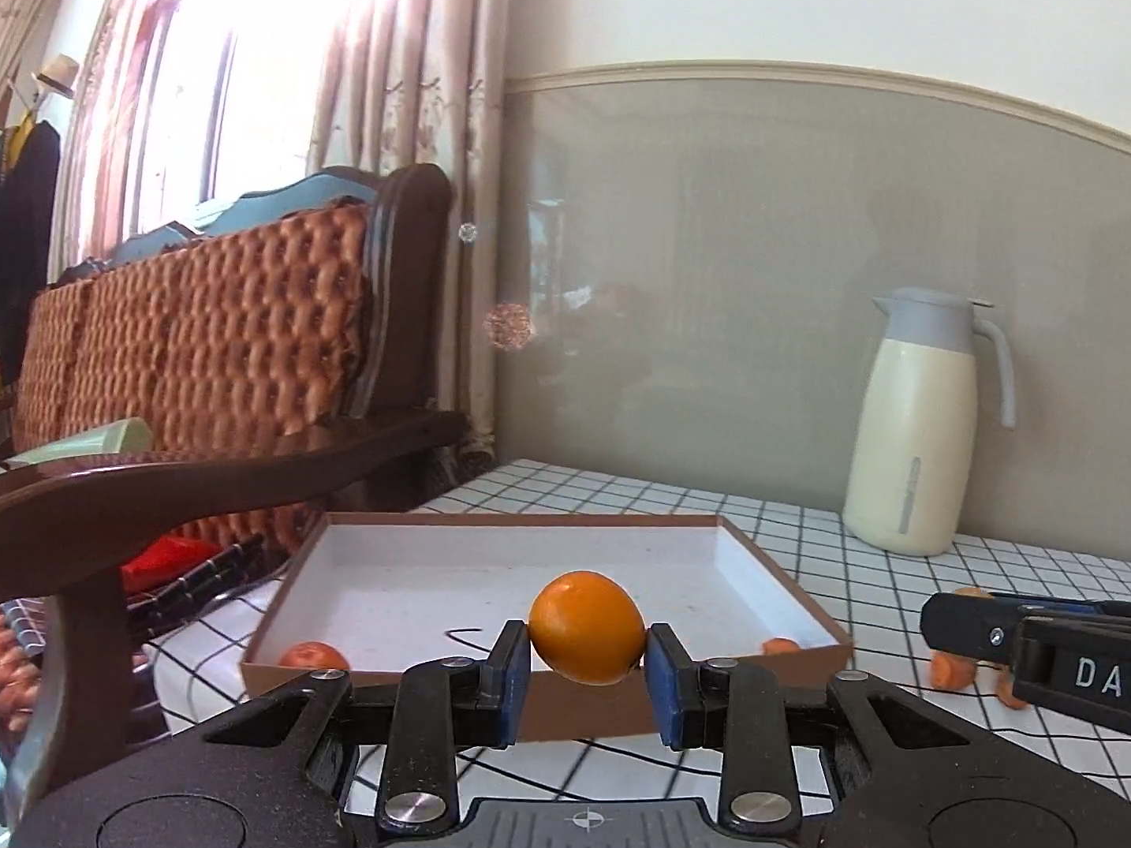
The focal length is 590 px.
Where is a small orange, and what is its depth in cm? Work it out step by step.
Pixel: (587, 628)
Endpoints: (546, 585), (628, 672)
Apparent span = √((628 - 546)² + (672 - 585)²) = 120 px
Real span ≈ 3.0 cm
Distance = focal length × real span / apparent span = 590 × 3.0 / 120 = 14.8 cm
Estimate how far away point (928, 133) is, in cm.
53.1
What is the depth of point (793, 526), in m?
0.62
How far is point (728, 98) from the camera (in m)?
0.61
